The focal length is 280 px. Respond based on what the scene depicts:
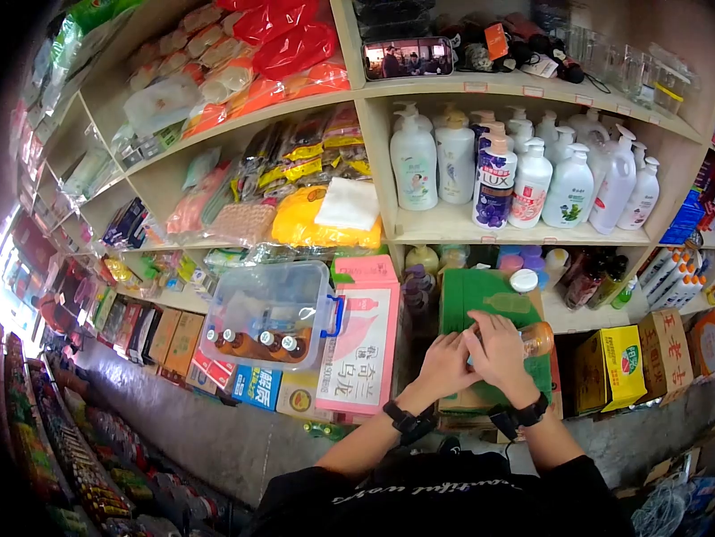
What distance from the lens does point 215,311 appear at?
77.8 cm

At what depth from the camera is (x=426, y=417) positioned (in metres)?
0.42

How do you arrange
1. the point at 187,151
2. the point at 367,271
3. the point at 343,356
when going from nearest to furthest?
1. the point at 343,356
2. the point at 367,271
3. the point at 187,151

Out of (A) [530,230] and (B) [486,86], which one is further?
(A) [530,230]

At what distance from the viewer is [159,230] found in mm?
866

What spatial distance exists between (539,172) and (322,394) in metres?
0.67

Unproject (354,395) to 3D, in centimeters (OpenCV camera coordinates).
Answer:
(-1.1, 26.5, 53.3)

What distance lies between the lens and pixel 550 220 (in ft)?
1.84

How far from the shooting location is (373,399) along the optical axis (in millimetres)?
514

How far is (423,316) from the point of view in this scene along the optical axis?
30.16 inches

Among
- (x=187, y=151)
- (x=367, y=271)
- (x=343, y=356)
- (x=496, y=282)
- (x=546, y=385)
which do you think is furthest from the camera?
(x=187, y=151)

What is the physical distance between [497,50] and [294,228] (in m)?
0.61

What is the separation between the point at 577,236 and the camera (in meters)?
0.54

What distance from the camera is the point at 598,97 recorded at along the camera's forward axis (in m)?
0.27

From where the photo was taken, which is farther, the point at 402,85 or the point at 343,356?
the point at 343,356

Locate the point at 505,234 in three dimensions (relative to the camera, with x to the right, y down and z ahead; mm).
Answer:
(360, -80, 598)

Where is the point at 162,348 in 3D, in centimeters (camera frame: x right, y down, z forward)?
(-96.6, 39.5, 106.3)

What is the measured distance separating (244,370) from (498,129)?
101.9cm

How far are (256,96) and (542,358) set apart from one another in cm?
75.9

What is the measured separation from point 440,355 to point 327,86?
0.49 m

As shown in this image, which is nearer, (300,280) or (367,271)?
(367,271)

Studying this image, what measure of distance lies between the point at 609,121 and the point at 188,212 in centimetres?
139.7

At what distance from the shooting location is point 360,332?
61.5cm
